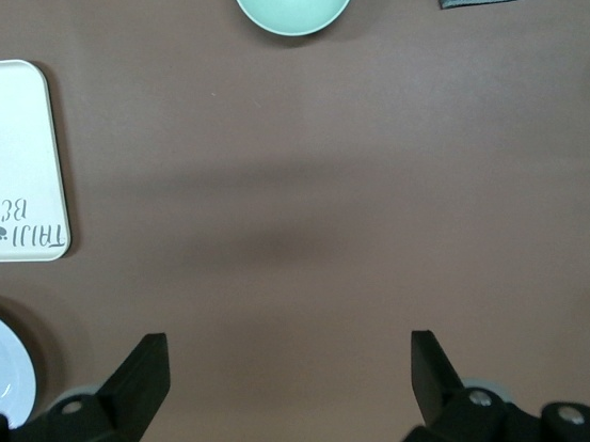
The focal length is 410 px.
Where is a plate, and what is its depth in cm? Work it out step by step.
Location: (20, 211)
Endpoints: (22, 61), (22, 259)
Span in pixels = 259 - 61 = 198 px
True span ~ 26.8 cm
Distance = focal length * true span / span in pixels = 410 * 26.8 / 198 = 55.5 cm
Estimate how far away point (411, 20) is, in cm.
47.2
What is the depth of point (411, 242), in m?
0.512
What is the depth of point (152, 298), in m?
0.563
